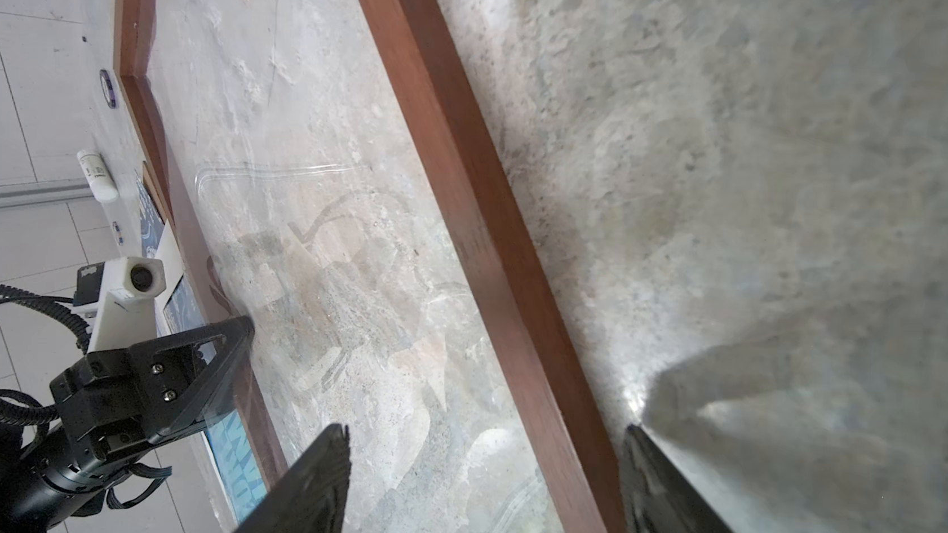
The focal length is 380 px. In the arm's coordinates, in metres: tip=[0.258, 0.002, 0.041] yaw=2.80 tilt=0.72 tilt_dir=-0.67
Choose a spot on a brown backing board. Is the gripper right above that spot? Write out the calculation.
Brown backing board: at (490, 235)
Going straight down, the gripper lands at: (531, 402)
Offset right in the image ~ -0.013 m
Offset up in the image ~ 0.045 m
Image right, in the arm's axes = (cos(yaw), sin(yaw)) = (cos(2.80), sin(2.80)) = (-0.942, 0.335)
Image up, in the arm's axes = (-sin(yaw), cos(yaw)) = (-0.335, -0.942)
Move = offset right * image right + offset up * image up = -0.013 * (-0.942, 0.335) + 0.045 * (-0.335, -0.942) = (-0.003, -0.047) m
New position = tip + move = (0.258, 0.002) + (-0.003, -0.047) = (0.255, -0.045) m
Length of the move = sqrt((-0.003)**2 + (-0.047)**2) = 0.047 m
Lined up (within 0.02 m)? 0.047 >= 0.02, so no
